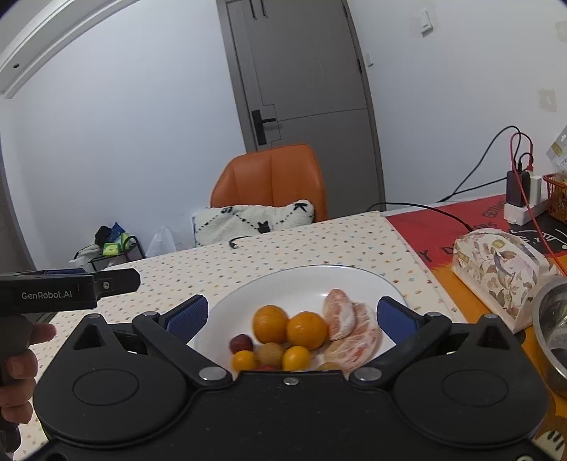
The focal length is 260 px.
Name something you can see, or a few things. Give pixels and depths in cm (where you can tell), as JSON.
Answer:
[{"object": "white plate", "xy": [301, 279], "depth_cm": 32.5}, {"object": "floral tissue box", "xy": [502, 269], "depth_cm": 20.5}, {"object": "steel bowl", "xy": [552, 330]}]

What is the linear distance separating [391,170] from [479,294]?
4.889 feet

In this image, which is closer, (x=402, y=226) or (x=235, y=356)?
(x=235, y=356)

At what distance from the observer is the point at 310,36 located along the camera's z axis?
4.613 feet

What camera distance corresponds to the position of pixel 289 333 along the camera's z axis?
23.7 cm

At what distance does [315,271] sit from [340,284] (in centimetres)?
3.8

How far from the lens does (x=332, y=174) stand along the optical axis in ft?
5.786

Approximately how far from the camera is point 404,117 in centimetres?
121.6

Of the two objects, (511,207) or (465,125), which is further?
(465,125)

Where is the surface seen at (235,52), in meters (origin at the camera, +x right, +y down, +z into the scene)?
(-0.365, -1.199, 1.421)

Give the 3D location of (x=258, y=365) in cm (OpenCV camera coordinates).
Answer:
(-3.0, 11.8, 21.7)

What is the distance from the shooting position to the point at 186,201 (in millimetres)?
1779

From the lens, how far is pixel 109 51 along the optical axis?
1296mm

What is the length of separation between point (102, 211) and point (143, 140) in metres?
0.697

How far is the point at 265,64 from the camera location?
4.814ft

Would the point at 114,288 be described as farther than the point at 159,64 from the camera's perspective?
No

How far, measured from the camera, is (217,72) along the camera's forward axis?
147.6cm

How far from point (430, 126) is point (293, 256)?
0.974 metres
